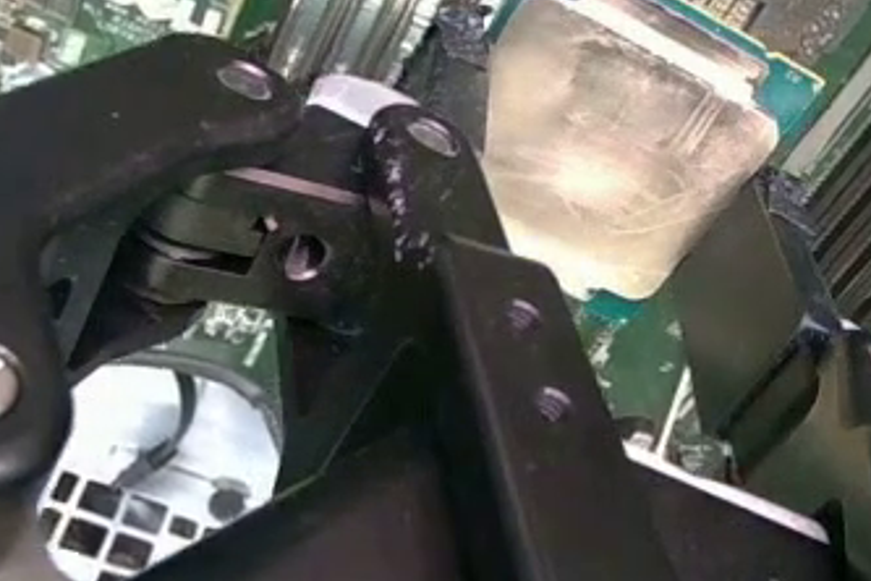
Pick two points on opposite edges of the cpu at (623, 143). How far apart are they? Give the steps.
Actual size ≈ 4.0 cm
Edges: (488, 66), (724, 200)
Apparent size = √((724 - 488)² + (200 - 66)²) = 271 px
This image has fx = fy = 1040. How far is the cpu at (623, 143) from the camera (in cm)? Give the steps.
Depth = focal length × actual size / apparent size = 1040 × 4.0 / 271 = 15.4 cm
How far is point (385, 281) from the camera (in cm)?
10.0
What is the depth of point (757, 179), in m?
0.15
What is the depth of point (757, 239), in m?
0.14
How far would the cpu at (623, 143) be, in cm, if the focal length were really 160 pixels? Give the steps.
Depth = focal length × actual size / apparent size = 160 × 4.0 / 271 = 2.4 cm
